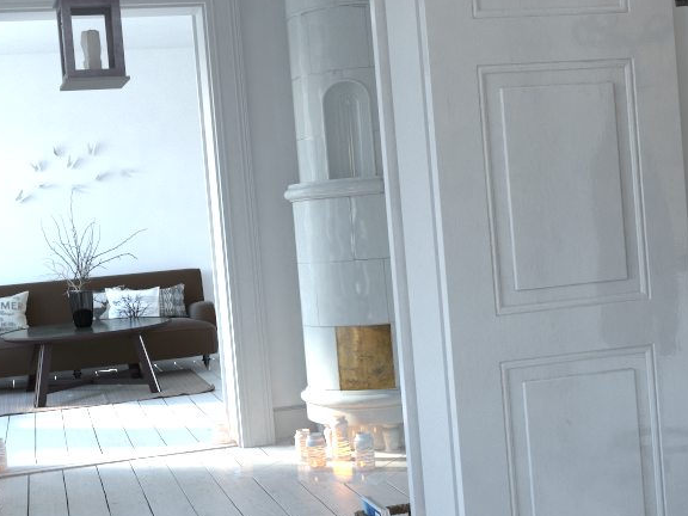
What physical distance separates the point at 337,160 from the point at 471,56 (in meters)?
2.71

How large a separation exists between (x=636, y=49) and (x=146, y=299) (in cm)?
662

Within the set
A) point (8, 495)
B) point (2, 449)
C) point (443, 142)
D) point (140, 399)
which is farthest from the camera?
point (140, 399)

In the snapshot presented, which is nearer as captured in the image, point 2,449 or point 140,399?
point 2,449

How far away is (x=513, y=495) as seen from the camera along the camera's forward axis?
2604 millimetres

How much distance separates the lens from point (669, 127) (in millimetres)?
2715

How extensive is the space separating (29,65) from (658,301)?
746 cm

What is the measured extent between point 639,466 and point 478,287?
630 millimetres

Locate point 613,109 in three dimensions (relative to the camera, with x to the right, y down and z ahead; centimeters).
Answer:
(67, -37, 267)

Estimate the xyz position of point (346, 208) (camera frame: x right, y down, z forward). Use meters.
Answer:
(0.01, -0.24, 5.11)

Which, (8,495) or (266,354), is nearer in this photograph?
(8,495)

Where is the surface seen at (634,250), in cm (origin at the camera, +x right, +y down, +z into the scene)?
(73, -2, 270)

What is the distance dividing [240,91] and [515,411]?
10.8ft

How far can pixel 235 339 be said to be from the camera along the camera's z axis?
5514mm

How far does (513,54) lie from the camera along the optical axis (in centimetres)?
259

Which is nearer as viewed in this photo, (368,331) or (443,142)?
(443,142)

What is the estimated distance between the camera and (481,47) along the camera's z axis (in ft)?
8.43

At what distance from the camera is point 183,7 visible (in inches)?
215

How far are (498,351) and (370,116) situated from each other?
273cm

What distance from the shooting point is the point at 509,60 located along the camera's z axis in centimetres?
259

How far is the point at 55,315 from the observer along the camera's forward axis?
8.84 metres

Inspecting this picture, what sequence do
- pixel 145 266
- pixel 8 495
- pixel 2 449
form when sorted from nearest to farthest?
pixel 8 495, pixel 2 449, pixel 145 266

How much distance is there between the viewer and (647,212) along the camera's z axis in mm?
2699
